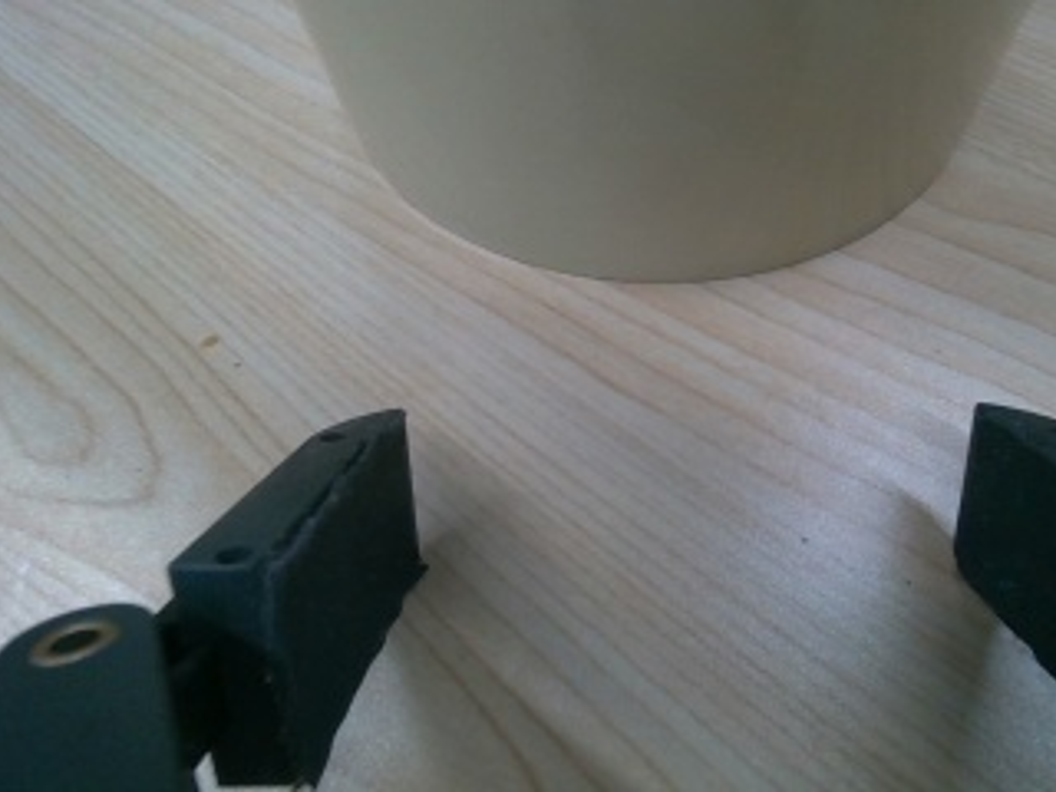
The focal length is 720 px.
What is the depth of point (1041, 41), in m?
0.16
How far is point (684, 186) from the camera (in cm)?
10.8
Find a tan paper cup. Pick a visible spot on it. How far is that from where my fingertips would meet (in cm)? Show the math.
Where the fingertips would meet: pixel (682, 437), depth ≈ 11.2 cm
Tan paper cup: pixel (635, 140), depth ≈ 10.0 cm
Ahead = object depth − fingertip depth = 10.0 − 11.2 = -1.2 cm
Right of the fingertips ≈ -0.7 cm
Down from the fingertips ≈ -4.2 cm
Distance = √(ahead² + right² + down²) = √((-1.2)² + (-0.7)² + (-4.2)²) = 4.4 cm
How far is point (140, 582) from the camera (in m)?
0.10
